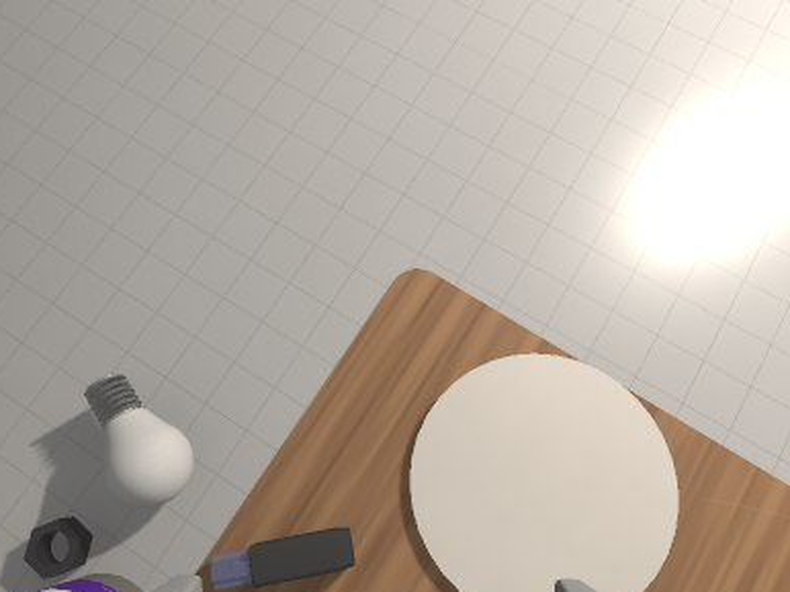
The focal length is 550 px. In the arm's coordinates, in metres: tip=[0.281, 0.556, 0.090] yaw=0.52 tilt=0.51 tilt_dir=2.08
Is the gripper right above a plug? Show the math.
Plug: at (285, 560)
Going straight down, the gripper lands at: (377, 548)
Gap right in the image ≈ -0.034 m
Gap up in the image ≈ -0.003 m
Image right, in the arm's axes = (cos(yaw), sin(yaw)) = (cos(0.52), sin(0.52)) = (0.868, 0.497)
Image up, in the arm's axes = (-sin(yaw), cos(yaw)) = (-0.497, 0.868)
Move = gap right * image right + gap up * image up = -0.034 * (0.868, 0.497) + (-0.003) * (-0.497, 0.868) = (-0.028, -0.020) m
Goal = tip + move = (0.281, 0.556) + (-0.028, -0.020) = (0.253, 0.536) m
Distance to move = sqrt((-0.028)^2 + (-0.020)^2) = 0.034 m
Lined up (within 0.02 m)? 0.034 >= 0.02, so no
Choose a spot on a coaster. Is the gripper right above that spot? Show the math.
Coaster: at (543, 486)
Going straight down, the gripper lands at: (377, 548)
Gap right in the image ≈ 0.065 m
Gap up in the image ≈ 0.024 m
Image right, in the arm's axes = (cos(yaw), sin(yaw)) = (cos(0.52), sin(0.52)) = (0.868, 0.497)
Image up, in the arm's axes = (-sin(yaw), cos(yaw)) = (-0.497, 0.868)
Move = gap right * image right + gap up * image up = 0.065 * (0.868, 0.497) + 0.024 * (-0.497, 0.868) = (0.044, 0.053) m
Goal = tip + move = (0.281, 0.556) + (0.044, 0.053) = (0.325, 0.609) m
Distance to move = sqrt(0.044^2 + 0.053^2) = 0.069 m
Lined up (within 0.02 m)? 0.069 >= 0.02, so no
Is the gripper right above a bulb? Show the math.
Bulb: at (138, 447)
Going straight down, the gripper lands at: (377, 548)
Gap right in the image ≈ -0.085 m
Gap up in the image ≈ 0.036 m
Image right, in the arm's axes = (cos(yaw), sin(yaw)) = (cos(0.52), sin(0.52)) = (0.868, 0.497)
Image up, in the arm's axes = (-sin(yaw), cos(yaw)) = (-0.497, 0.868)
Move = gap right * image right + gap up * image up = -0.085 * (0.868, 0.497) + 0.036 * (-0.497, 0.868) = (-0.092, -0.011) m
Goal = tip + move = (0.281, 0.556) + (-0.092, -0.011) = (0.189, 0.545) m
Distance to move = sqrt((-0.092)^2 + (-0.011)^2) = 0.093 m
Lined up (within 0.02 m)? 0.093 >= 0.02, so no
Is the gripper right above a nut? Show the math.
Nut: at (44, 547)
Going straight down, the gripper lands at: (377, 548)
Gap right in the image ≈ -0.129 m
Gap up in the image ≈ -0.001 m
Image right, in the arm's axes = (cos(yaw), sin(yaw)) = (cos(0.52), sin(0.52)) = (0.868, 0.497)
Image up, in the arm's axes = (-sin(yaw), cos(yaw)) = (-0.497, 0.868)
Move = gap right * image right + gap up * image up = -0.129 * (0.868, 0.497) + (-0.001) * (-0.497, 0.868) = (-0.111, -0.065) m
Goal = tip + move = (0.281, 0.556) + (-0.111, -0.065) = (0.170, 0.491) m
Distance to move = sqrt((-0.111)^2 + (-0.065)^2) = 0.129 m
Lined up (within 0.02 m)? 0.129 >= 0.02, so no
